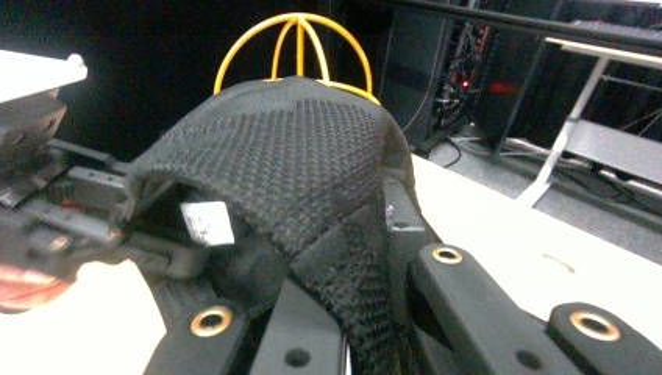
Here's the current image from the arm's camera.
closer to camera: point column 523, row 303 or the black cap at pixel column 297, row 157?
I'd say the black cap at pixel column 297, row 157.
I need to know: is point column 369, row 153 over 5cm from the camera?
yep
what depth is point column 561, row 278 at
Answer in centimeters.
About 41.2cm.
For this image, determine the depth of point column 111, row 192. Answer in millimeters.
Maybe 201mm.
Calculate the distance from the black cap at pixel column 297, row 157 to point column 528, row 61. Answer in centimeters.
Just about 174.4cm.
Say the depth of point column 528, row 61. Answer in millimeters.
Somewhere near 1480mm.
